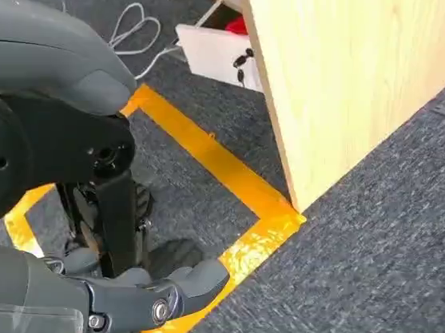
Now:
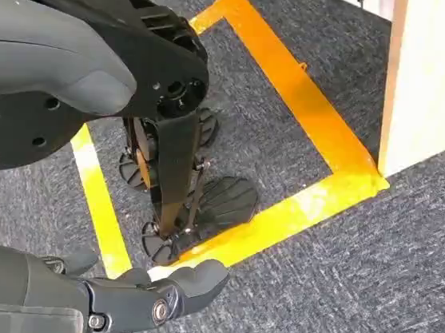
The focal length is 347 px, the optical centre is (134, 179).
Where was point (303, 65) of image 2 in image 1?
[212, 135]
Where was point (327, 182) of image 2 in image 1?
[257, 227]
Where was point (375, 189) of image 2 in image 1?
[297, 225]
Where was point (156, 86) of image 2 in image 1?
[90, 151]
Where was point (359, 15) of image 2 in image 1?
[243, 92]
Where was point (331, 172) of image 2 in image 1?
[258, 217]
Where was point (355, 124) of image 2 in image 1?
[266, 175]
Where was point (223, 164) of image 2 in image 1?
[164, 231]
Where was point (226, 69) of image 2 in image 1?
[149, 148]
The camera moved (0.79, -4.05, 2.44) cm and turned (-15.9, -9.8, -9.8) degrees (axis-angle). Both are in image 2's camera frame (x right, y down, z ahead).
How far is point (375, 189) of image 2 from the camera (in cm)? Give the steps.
In image 1: (297, 225)
Lens distortion: small
Corrected for the turn = (297, 225) rotated by (15.9, 9.8, 9.8) degrees = (371, 163)
Parallax in y = 163 − 189 = -26 px
Pixels from centre = 163 − 179 = -16 px
Depth = (focal length × move down − pixels from centre × move ahead) ÷ parallax = (347 × (-4.05) − (-16) × 2.44) ÷ (-26) = (-1405.35 − (-39.04)) ÷ (-26) = -1366.31 ÷ (-26) = 52.6 cm
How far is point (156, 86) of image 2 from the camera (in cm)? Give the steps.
In image 1: (90, 151)
Lens distortion: small
Corrected for the turn = (90, 151) rotated by (15.9, 9.8, 9.8) degrees = (163, 47)
Parallax in y = 47 − 86 = -39 px
Pixels from centre = 47 − 179 = -132 px
Depth = (focal length × move down − pixels from centre × move ahead) ÷ parallax = (347 × (-4.05) − (-132) × 2.44) ÷ (-39) = (-1405.35 − (-322.08)) ÷ (-39) = -1083.27 ÷ (-39) = 27.8 cm
